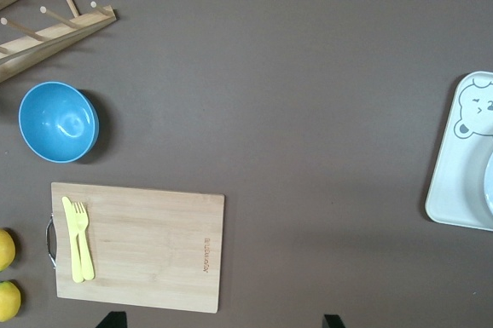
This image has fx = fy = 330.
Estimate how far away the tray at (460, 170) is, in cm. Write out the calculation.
True size ≈ 27.2 cm
Edge pixels: (467, 227), (474, 73)
Size in pixels = √((474 - 467)² + (227 - 73)²) = 154 px
Distance = focal length · true size / size in pixels = 330 · 27.2 / 154 = 58.3 cm
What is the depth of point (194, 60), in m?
0.579
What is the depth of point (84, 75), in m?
0.591
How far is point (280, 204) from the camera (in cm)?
62.4
